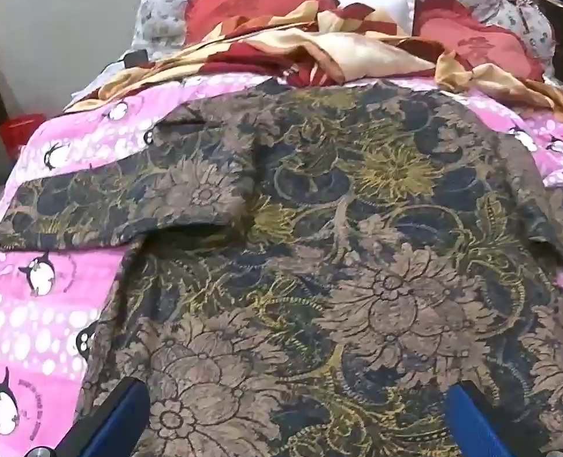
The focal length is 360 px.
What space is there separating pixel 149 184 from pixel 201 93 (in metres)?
0.172

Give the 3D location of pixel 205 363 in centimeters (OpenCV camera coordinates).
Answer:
(-5.4, 9.3, 23.3)

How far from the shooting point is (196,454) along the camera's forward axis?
185 mm

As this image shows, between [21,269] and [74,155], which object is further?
[74,155]

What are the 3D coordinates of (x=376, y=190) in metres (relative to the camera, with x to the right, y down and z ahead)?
(0.094, -0.040, 0.346)

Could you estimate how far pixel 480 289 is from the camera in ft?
0.854

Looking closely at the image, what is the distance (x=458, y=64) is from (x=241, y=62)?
346 mm

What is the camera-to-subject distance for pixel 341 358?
22.8cm

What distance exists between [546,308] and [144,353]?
13.11 inches

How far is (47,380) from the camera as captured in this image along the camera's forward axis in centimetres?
21.8

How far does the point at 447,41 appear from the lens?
80.5 cm

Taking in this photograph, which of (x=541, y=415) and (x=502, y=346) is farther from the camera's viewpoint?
(x=502, y=346)

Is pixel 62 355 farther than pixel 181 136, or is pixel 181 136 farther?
pixel 181 136

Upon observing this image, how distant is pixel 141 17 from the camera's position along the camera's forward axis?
2.910 feet

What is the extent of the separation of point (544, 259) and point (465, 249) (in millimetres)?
94

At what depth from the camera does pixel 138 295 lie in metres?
0.272

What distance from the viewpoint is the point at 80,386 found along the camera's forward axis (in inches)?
8.57

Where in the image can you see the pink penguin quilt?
(1, 348)
